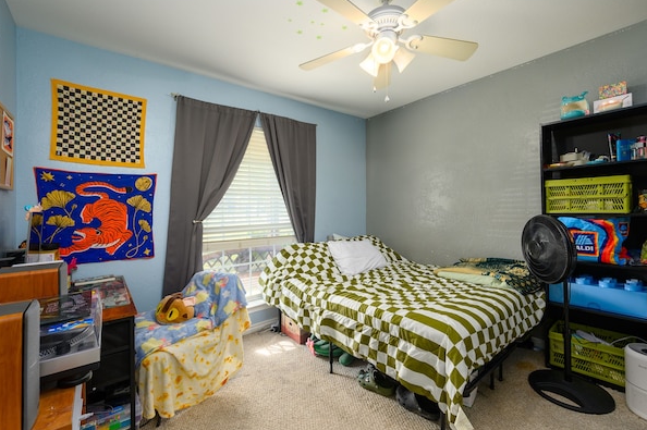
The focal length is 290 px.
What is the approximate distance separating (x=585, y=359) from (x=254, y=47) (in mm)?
3504

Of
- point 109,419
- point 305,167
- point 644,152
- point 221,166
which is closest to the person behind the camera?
point 109,419

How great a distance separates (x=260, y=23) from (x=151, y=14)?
0.70 m

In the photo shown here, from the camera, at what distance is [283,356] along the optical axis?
2.66 meters

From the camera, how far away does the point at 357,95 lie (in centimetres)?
338

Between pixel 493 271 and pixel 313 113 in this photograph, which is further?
pixel 313 113

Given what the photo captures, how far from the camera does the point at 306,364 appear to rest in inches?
99.1

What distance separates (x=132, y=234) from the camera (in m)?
2.51

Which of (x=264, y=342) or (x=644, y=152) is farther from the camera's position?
(x=264, y=342)

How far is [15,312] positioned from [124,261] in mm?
1980

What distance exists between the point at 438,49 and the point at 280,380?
8.50 feet

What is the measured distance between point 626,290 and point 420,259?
6.15 ft

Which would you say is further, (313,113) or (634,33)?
(313,113)

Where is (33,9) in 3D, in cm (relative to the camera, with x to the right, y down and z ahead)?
(-185, -131, 196)

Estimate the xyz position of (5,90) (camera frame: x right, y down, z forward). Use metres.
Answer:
(-1.90, -0.74, 1.84)

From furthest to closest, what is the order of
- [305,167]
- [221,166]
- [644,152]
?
1. [305,167]
2. [221,166]
3. [644,152]

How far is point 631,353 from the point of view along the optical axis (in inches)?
70.1

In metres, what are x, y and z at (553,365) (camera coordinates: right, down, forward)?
(1.87, 1.22, 2.28)

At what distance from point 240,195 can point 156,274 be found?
1.08 meters

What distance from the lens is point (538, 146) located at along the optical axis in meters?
2.60

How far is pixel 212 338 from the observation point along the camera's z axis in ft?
6.77

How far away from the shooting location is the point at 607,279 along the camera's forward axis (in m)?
2.10

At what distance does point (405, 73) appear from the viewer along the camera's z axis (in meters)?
2.84
